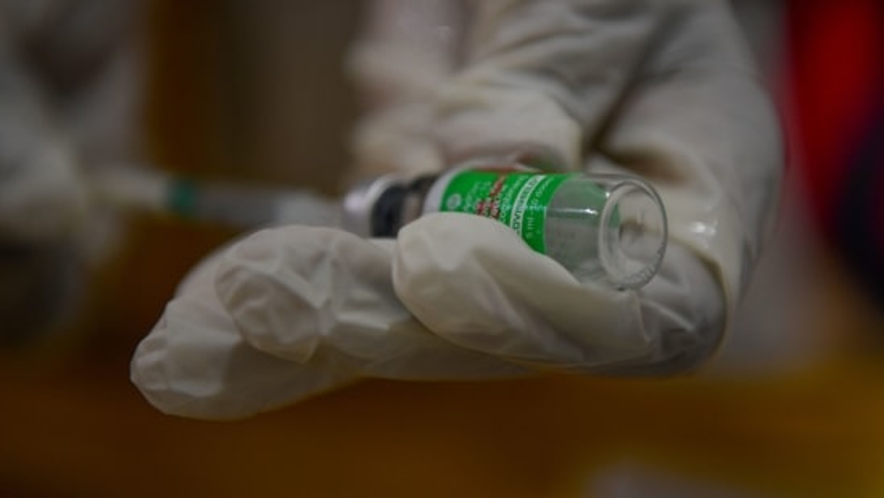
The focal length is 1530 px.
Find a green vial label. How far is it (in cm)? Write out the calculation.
Position in the image: (506, 199)
Edge pixels: (445, 189), (546, 207)
Apparent size = √((546 - 445)² + (207 - 189)²) = 103 px
Physical size ≈ 1.6 cm
Depth = focal length · physical size / apparent size = 1530 · 1.6 / 103 = 23.8 cm
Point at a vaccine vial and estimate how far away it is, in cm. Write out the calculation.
Position in the image: (537, 213)
Edge pixels: (353, 190), (665, 232)
Apparent size = √((665 - 353)² + (232 - 190)²) = 315 px
Physical size ≈ 4.7 cm
Depth = focal length · physical size / apparent size = 1530 · 4.7 / 315 = 22.8 cm
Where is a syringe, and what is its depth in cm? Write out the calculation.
Position in the image: (211, 199)
Edge pixels: (89, 182), (340, 215)
Apparent size = √((340 - 89)² + (215 - 182)²) = 253 px
Physical size ≈ 5.9 cm
Depth = focal length · physical size / apparent size = 1530 · 5.9 / 253 = 35.7 cm
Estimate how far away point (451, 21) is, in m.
0.317
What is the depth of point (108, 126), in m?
0.423
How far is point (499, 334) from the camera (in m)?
0.215
